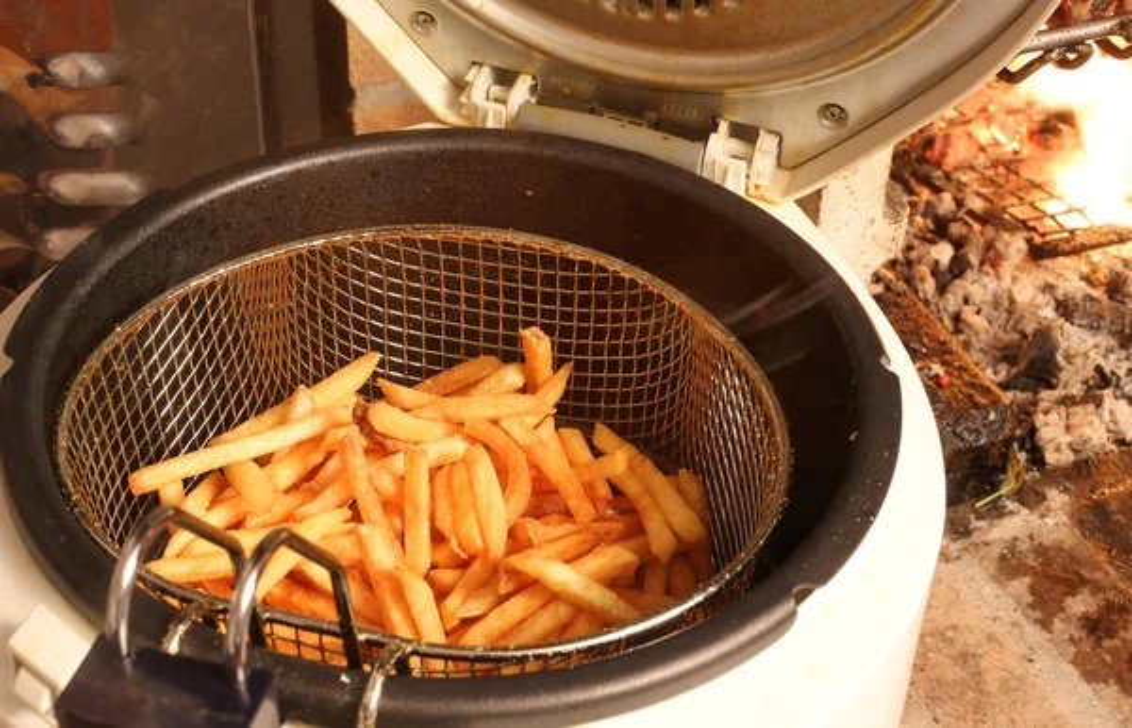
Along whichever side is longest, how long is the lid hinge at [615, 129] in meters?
0.10 metres.
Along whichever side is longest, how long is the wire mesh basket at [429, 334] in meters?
0.23 metres.
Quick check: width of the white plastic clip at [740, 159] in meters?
0.02 metres.
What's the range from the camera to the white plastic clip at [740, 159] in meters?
0.59 metres.
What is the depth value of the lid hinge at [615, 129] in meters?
0.60 metres.
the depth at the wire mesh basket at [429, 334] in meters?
0.64 metres.
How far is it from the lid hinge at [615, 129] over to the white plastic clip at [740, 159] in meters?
0.04 metres.
